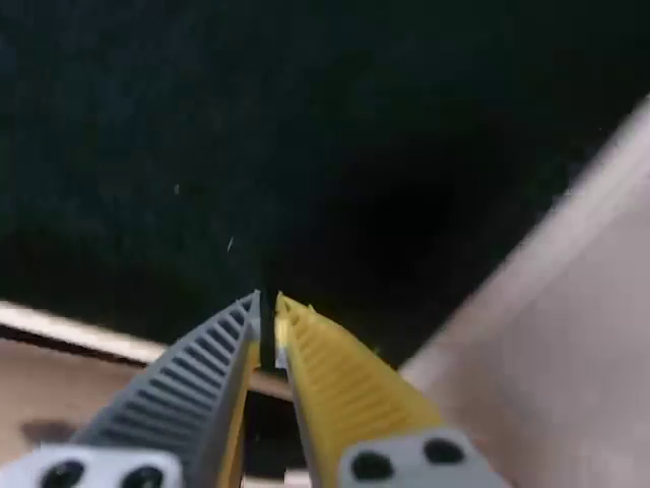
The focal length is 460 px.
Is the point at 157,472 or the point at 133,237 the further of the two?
the point at 133,237

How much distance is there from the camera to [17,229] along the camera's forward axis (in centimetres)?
12.3

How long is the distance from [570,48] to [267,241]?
0.082 metres

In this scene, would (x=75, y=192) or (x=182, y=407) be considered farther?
(x=75, y=192)

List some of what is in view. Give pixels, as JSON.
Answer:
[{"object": "basket", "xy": [569, 316]}]

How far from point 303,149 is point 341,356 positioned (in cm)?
4.8

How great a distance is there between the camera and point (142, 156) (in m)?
0.110

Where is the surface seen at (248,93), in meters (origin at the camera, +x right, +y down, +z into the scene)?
(-0.014, -0.031, 0.100)

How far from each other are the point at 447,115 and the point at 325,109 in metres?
0.027

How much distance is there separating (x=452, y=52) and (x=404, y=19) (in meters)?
0.012

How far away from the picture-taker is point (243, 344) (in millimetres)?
109

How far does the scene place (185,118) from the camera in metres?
0.104

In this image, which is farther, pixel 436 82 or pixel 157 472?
pixel 436 82

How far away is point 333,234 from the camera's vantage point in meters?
0.124

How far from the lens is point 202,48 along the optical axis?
9.5 cm

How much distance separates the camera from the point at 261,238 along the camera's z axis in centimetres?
12.5

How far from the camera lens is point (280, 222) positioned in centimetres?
12.1

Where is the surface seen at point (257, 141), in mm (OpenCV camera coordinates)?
(-13, -22, 107)
